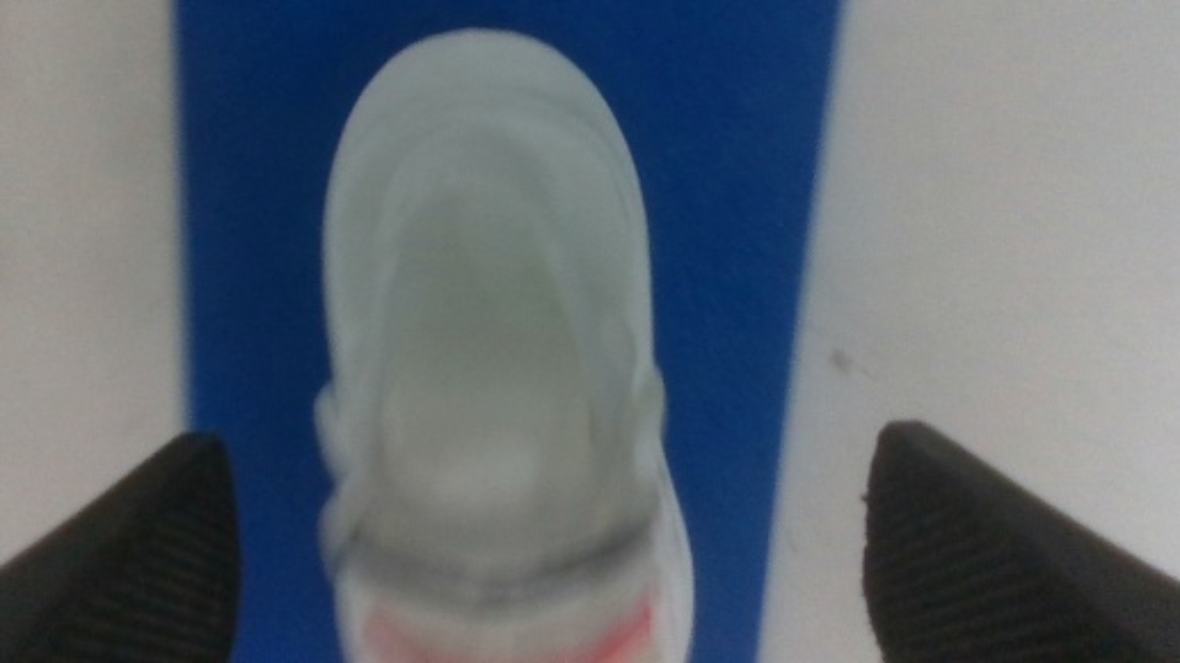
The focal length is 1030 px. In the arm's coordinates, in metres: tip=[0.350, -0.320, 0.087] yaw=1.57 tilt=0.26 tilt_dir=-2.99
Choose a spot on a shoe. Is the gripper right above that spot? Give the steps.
Shoe: at (492, 366)
Spot straight below the gripper: (557, 407)
Gap right in the image ≈ -0.009 m
Gap up in the image ≈ 0.007 m
Image right, in the arm's axes = (cos(yaw), sin(yaw)) = (cos(1.57), sin(1.57)) = (0.001, 1.000)
Image up, in the arm's axes = (-sin(yaw), cos(yaw)) = (-1.000, 0.001)
Move = gap right × image right + gap up × image up = -0.009 × (0.001, 1.000) + 0.007 × (-1.000, 0.001) = (-0.007, -0.009) m
Target = tip + move = (0.350, -0.320) + (-0.007, -0.009) = (0.343, -0.329) m
Distance to move = √((-0.007)² + (-0.009)²) = 0.011 m
Lined up (within 0.02 m)? 0.011 < 0.02, so yes
